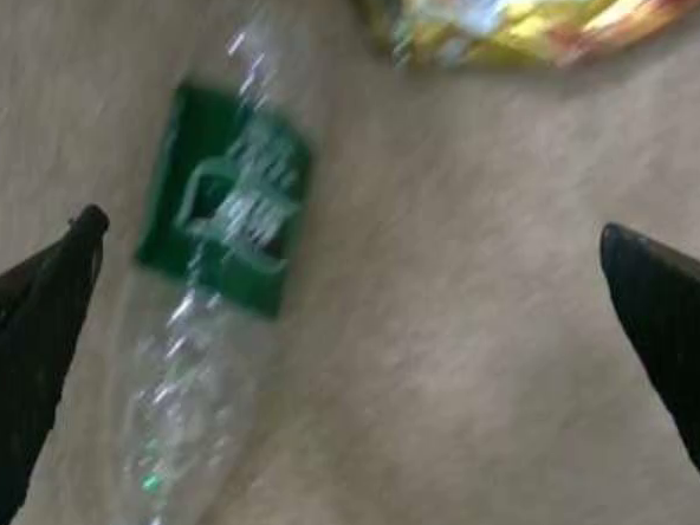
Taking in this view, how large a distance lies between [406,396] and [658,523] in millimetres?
100

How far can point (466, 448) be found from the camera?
235 millimetres

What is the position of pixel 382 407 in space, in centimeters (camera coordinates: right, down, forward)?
(1.3, 4.4, 23.7)

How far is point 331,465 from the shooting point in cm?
23.3

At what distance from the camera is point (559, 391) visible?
0.774 feet

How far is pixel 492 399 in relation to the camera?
0.237 m

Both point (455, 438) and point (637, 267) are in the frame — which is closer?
point (637, 267)

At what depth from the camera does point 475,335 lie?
0.239m

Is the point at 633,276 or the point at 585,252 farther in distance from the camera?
the point at 585,252

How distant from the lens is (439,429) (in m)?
0.236

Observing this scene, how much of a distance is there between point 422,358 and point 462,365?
0.053 feet

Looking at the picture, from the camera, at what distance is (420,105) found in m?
0.250

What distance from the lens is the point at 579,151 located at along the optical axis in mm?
244

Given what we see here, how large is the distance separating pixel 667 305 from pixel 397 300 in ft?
0.465

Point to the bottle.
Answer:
(213, 297)

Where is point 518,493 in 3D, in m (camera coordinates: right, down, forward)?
(0.066, 0.068, 0.232)

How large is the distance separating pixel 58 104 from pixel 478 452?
20.7 centimetres
